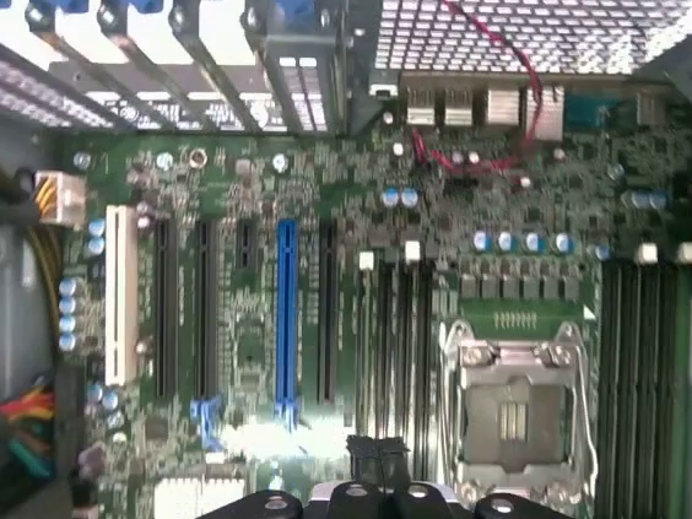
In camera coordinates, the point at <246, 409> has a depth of 24.6 centimetres.
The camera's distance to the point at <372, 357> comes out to 24.4 centimetres.
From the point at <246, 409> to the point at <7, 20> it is 18.5 centimetres.
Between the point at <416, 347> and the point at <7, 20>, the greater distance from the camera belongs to the point at <416, 347>.
